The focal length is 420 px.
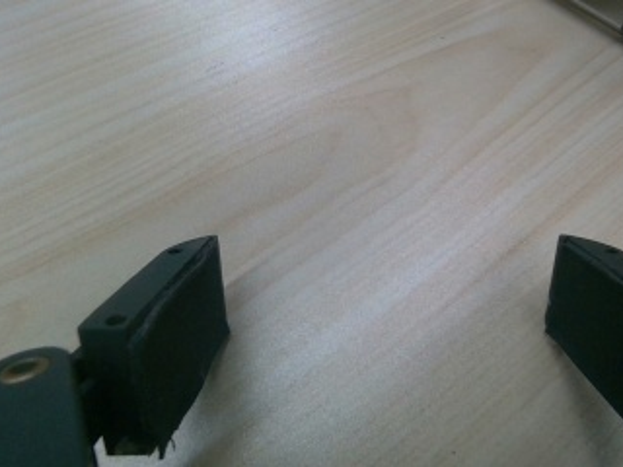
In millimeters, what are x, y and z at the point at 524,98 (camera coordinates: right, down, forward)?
(73, -46, 138)

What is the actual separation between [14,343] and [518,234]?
0.438 feet

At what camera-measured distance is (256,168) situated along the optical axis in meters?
0.13

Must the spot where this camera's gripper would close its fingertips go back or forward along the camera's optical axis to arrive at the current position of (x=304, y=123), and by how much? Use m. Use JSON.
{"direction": "forward", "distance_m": 0.026}

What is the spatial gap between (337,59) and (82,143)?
0.09m

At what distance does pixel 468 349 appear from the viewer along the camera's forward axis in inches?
3.93

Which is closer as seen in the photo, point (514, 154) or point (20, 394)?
point (20, 394)

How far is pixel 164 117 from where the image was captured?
0.14 m

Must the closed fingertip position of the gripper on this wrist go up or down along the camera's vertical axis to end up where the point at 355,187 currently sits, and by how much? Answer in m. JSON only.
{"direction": "up", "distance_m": 0.021}

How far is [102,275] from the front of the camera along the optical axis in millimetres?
116

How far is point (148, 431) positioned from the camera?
67 millimetres

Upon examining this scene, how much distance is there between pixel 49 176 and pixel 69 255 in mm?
30

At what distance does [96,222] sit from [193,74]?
0.205ft

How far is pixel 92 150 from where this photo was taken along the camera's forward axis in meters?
0.14

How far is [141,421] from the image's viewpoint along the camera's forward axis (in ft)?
0.21

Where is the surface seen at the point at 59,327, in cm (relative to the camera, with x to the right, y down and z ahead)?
(-6.3, 2.4, 11.0)

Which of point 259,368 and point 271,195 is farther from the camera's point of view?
point 271,195

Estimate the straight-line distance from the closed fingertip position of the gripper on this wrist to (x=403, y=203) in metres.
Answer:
0.02

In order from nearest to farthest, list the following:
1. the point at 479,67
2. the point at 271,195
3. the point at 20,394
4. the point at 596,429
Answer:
the point at 20,394
the point at 596,429
the point at 271,195
the point at 479,67

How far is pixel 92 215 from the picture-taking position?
12.6 cm

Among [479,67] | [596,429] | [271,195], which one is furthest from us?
[479,67]

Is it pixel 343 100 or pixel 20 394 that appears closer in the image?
pixel 20 394

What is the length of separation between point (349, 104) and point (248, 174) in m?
0.04

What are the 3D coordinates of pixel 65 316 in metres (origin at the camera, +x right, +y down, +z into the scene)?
(-0.062, 0.021, 0.112)

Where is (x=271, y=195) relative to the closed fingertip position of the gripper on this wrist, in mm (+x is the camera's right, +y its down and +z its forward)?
(-30, -19, 13)

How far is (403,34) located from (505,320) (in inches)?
4.41

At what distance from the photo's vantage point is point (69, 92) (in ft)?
0.50
